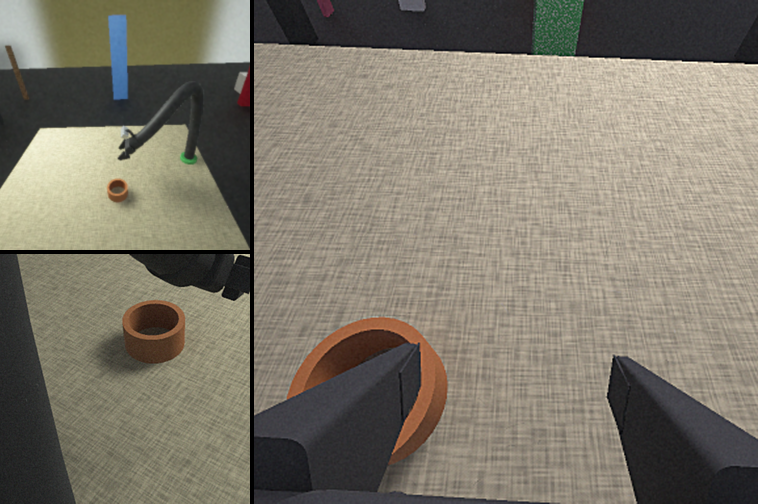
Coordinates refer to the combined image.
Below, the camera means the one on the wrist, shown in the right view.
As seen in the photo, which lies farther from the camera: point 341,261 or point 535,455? Seen from the camera, of point 341,261 and point 535,455 the further one is point 341,261.
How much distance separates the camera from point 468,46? The depth of point 468,46 is 196.3 cm.
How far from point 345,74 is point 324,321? The segment joining point 324,321 and point 345,74 has a length of 43.9 cm.
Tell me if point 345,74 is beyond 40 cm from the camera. yep
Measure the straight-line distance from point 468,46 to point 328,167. Straight-line distance, point 468,46 to point 328,167: 199.7 cm.
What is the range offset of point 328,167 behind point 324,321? Seen from the camera, point 328,167 lies further off than point 324,321 by about 11.0 cm.
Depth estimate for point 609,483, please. The camera sees point 609,483 at a depth of 21.0 cm.
